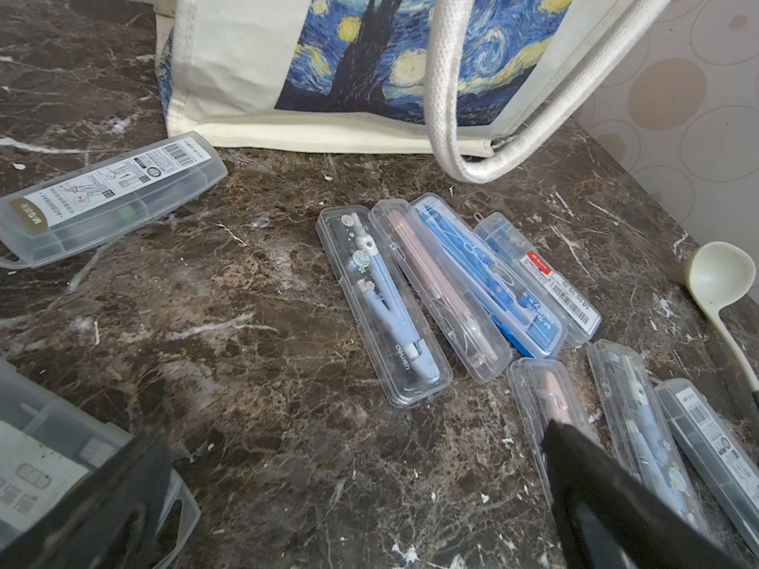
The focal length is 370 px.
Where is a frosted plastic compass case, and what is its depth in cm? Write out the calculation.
Location: (410, 361)
Opposite edges: (343, 207), (425, 398)
Apparent size = √((425 − 343)² + (398 − 207)²) = 208 px
True size ≈ 13.6 cm
Depth = focal length × true size ÷ apparent size = 370 × 13.6 ÷ 208 = 24.2 cm
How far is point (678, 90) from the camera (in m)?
0.593
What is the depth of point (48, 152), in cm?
24.0
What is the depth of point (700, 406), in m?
0.297
